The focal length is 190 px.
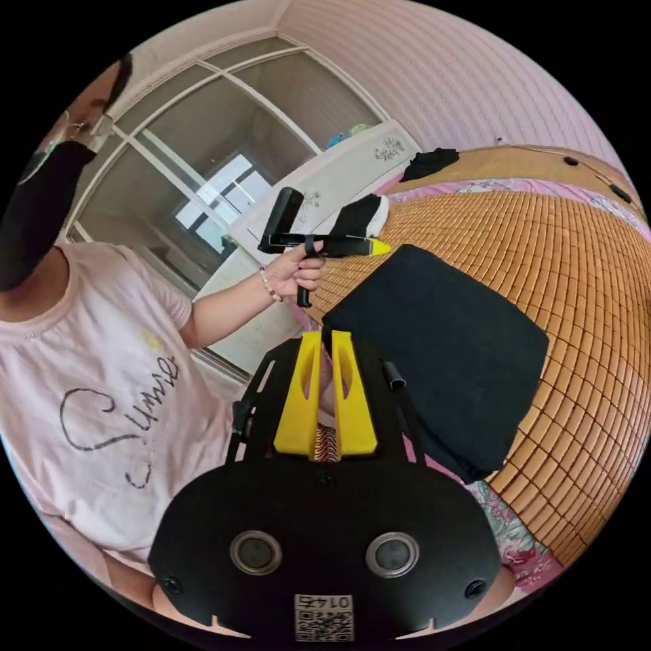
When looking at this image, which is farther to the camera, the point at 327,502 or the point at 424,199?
the point at 424,199

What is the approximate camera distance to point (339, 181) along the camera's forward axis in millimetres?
1096

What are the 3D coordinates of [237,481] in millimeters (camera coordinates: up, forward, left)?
(-43, 42, 26)

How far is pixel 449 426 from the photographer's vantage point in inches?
8.71

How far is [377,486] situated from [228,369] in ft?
6.077

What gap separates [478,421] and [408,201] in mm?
1023

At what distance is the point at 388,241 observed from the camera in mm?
666

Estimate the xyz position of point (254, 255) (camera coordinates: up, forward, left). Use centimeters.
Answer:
(53.1, 118.6, 50.1)

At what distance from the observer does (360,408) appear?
0.235ft

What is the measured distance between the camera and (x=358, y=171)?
1.093 meters

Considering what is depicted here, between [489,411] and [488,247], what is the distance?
1.302 feet

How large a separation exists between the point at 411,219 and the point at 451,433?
0.776 m

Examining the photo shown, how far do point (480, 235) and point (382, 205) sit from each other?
0.465 meters

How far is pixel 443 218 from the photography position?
52.7 cm

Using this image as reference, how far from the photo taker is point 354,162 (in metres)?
1.060

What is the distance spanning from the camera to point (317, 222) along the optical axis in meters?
1.182

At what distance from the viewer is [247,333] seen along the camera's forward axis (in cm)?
156.7

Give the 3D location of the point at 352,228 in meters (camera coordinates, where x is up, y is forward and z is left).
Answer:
(0.437, 0.722, -0.105)

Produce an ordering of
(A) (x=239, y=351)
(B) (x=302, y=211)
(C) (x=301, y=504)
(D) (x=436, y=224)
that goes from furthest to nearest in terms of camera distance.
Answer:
(A) (x=239, y=351) → (B) (x=302, y=211) → (D) (x=436, y=224) → (C) (x=301, y=504)

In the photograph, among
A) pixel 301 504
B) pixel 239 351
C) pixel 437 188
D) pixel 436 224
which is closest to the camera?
pixel 301 504

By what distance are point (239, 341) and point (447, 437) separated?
1649 millimetres

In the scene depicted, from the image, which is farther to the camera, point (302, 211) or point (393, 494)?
point (302, 211)

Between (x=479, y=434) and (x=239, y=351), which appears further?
(x=239, y=351)
